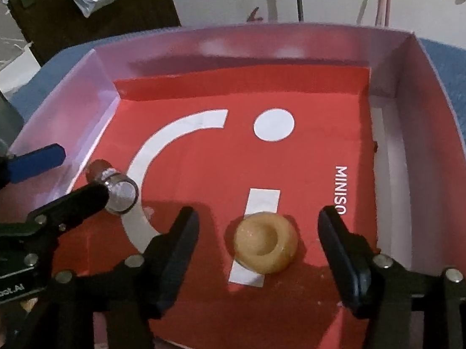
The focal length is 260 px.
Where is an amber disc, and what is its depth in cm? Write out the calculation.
Pixel: (265, 243)
Endpoints: (234, 231), (296, 253)
Size in the image = √((296 − 234)² + (253 − 231)²) = 66 px
Real size ≈ 3.6 cm
Depth = focal length × real size ÷ size in the image = 260 × 3.6 ÷ 66 = 14.2 cm
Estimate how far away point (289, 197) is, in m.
0.165
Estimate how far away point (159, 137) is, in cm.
21.9
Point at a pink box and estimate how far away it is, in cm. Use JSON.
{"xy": [438, 122], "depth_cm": 11.6}
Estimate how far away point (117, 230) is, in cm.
16.7
